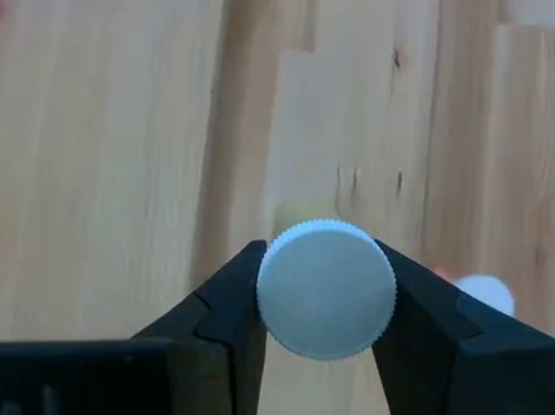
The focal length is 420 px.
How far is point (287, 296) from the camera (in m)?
0.08
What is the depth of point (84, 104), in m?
0.22
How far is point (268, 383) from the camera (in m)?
0.25
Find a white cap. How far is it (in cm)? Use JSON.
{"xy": [326, 288], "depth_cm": 7.9}
